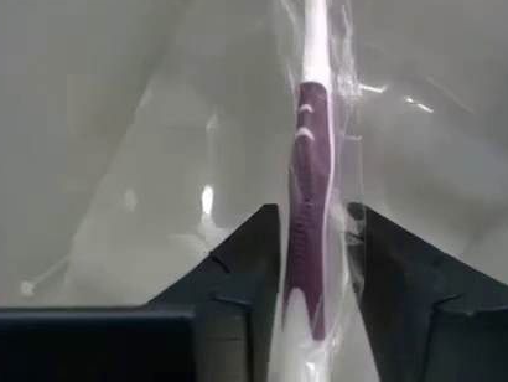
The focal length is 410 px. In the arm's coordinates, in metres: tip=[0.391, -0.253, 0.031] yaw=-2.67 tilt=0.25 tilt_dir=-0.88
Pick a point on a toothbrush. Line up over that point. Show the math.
Toothbrush: pixel (311, 179)
Where the gripper would land: (322, 224)
Error right in the image ~ -0.003 m
Error up in the image ~ 0.015 m
Image right, in the arm's axes = (cos(yaw), sin(yaw)) = (cos(-2.67), sin(-2.67)) = (-0.891, -0.454)
Image up, in the arm's axes = (-sin(yaw), cos(yaw)) = (0.454, -0.891)
Move = error right * image right + error up * image up = -0.003 * (-0.891, -0.454) + 0.015 * (0.454, -0.891) = (0.009, -0.012) m
Goal = tip + move = (0.391, -0.253) + (0.009, -0.012) = (0.400, -0.265) m
Distance to move = sqrt(0.009**2 + (-0.012)**2) = 0.015 m
Lined up before the move (within 0.02 m)? 0.015 < 0.02, so yes
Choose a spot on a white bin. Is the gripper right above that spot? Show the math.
White bin: pixel (91, 103)
Where the gripper would land: (322, 224)
Error right in the image ~ -0.061 m
Error up in the image ~ 0.031 m
Image right, in the arm's axes = (cos(yaw), sin(yaw)) = (cos(-2.67), sin(-2.67)) = (-0.891, -0.454)
Image up, in the arm's axes = (-sin(yaw), cos(yaw)) = (0.454, -0.891)
Move = error right * image right + error up * image up = -0.061 * (-0.891, -0.454) + 0.031 * (0.454, -0.891) = (0.068, 0.000) m
Goal = tip + move = (0.391, -0.253) + (0.068, 0.000) = (0.459, -0.253) m
Distance to move = sqrt(0.068**2 + 0.000**2) = 0.068 m
Lined up (within 0.02 m)? 0.068 >= 0.02, so no
